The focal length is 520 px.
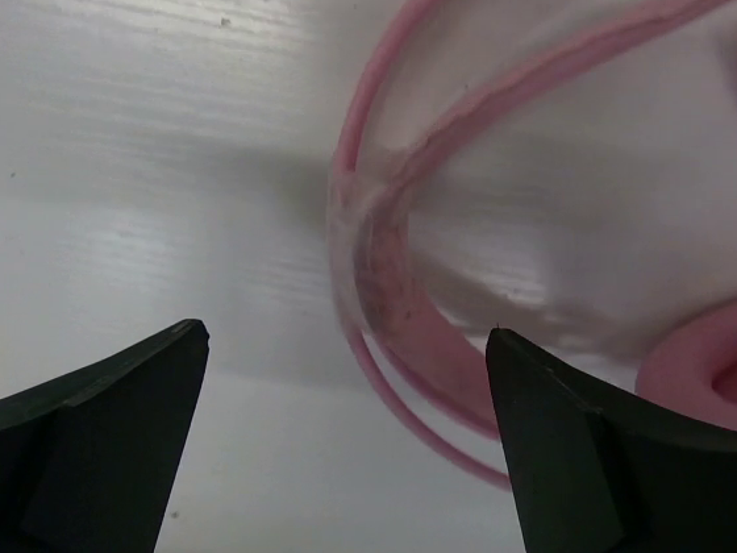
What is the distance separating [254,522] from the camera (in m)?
0.251

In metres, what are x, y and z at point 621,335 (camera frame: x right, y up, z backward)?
(0.105, -0.024, -0.214)

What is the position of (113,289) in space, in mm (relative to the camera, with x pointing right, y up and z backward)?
(-97, -5, -196)

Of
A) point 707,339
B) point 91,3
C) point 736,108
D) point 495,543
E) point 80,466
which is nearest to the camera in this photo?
point 80,466

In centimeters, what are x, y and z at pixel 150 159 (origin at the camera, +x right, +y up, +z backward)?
(-7.5, 4.0, -17.7)

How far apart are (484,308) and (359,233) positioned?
5.9 cm

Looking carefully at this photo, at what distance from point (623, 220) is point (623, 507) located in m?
0.147

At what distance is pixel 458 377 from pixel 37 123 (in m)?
0.175

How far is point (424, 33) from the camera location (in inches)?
6.45

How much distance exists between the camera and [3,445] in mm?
68

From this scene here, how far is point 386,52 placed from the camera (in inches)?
6.49

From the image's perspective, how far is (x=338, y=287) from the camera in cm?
20.0

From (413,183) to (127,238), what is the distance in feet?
0.349

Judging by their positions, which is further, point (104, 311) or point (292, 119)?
point (104, 311)

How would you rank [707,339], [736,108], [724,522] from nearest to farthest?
1. [724,522]
2. [736,108]
3. [707,339]

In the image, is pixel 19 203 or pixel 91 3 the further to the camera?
pixel 19 203

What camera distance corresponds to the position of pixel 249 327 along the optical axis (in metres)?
0.206

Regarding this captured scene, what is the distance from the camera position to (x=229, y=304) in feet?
0.660

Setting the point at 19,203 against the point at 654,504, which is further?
the point at 19,203

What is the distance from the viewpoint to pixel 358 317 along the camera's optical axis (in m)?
0.204

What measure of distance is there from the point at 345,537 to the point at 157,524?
0.534 ft

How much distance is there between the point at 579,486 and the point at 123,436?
0.278 feet

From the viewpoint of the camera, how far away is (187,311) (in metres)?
0.202
